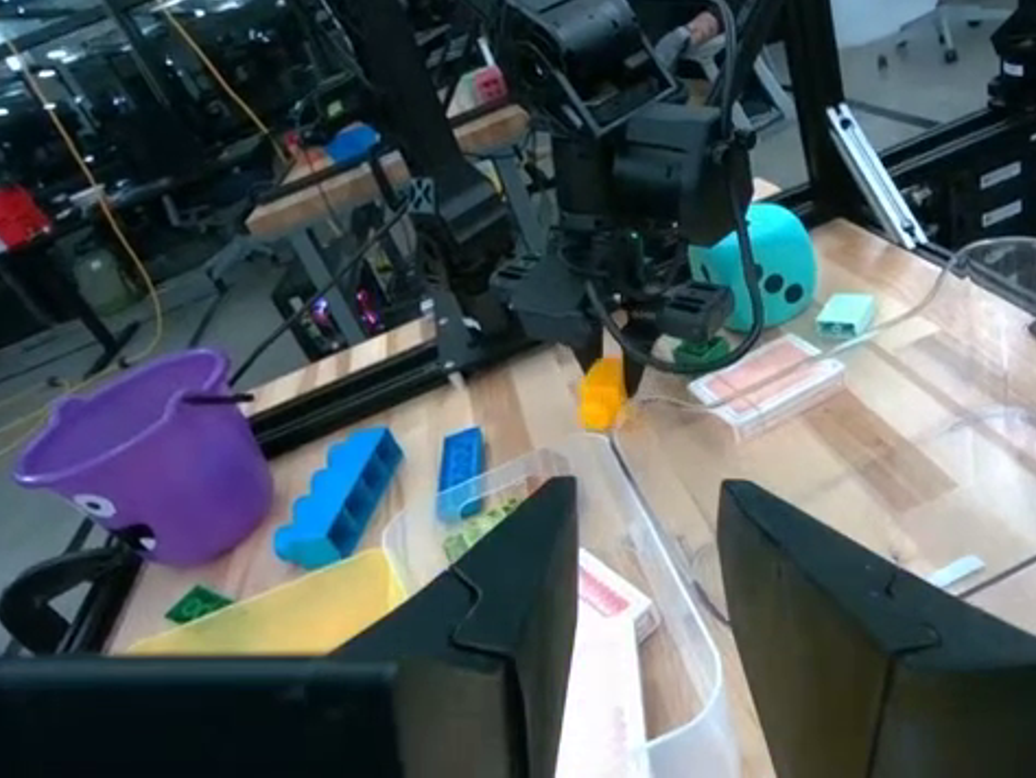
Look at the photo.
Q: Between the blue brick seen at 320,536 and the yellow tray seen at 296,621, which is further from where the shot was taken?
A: The blue brick is further away.
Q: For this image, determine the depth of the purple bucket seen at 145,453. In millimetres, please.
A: Somewhere near 501 millimetres.
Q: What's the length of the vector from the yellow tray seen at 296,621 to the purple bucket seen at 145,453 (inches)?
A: Approximately 7.5 inches.
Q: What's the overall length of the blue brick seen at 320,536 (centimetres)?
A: My estimate is 13.1 centimetres.
